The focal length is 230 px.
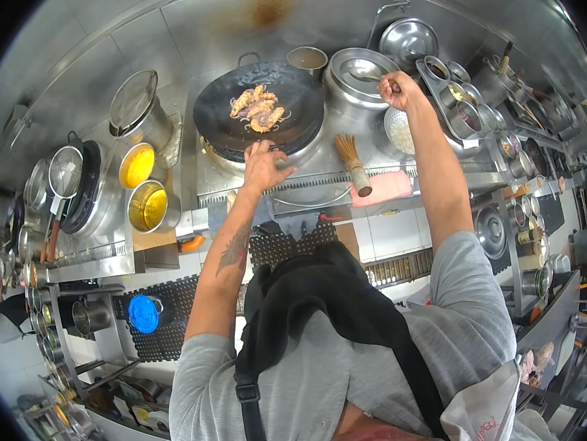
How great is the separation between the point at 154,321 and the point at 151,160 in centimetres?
103.2

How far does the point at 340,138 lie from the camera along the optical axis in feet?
2.644

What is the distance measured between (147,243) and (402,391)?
849 mm

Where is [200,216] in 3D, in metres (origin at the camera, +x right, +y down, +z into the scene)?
(-0.317, -0.014, 0.720)

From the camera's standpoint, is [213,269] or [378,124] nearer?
[213,269]

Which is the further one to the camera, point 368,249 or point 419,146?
point 368,249

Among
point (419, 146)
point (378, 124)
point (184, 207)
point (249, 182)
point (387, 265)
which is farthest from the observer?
point (387, 265)

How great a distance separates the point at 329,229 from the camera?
149.2 cm

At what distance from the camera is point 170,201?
710 millimetres

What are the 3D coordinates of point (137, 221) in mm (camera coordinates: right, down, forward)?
(-546, -2, 649)

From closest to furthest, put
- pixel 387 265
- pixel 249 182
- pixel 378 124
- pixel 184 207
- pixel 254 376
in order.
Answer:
pixel 254 376 → pixel 249 182 → pixel 184 207 → pixel 378 124 → pixel 387 265

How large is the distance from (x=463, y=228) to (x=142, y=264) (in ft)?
3.307

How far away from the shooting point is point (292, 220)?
0.756m

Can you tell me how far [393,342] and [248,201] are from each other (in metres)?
0.374

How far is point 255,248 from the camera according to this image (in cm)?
146.9

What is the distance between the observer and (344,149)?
0.782 meters

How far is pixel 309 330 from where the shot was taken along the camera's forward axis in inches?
11.24

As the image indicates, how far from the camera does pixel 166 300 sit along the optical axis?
1397 millimetres

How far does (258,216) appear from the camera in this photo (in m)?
0.719

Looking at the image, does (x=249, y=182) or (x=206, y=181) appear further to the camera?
(x=206, y=181)

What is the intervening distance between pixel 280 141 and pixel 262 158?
1.002 feet

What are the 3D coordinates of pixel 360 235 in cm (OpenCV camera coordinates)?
(46.2, 10.2, 149.8)

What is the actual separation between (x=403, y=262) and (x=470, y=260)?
4.570 ft
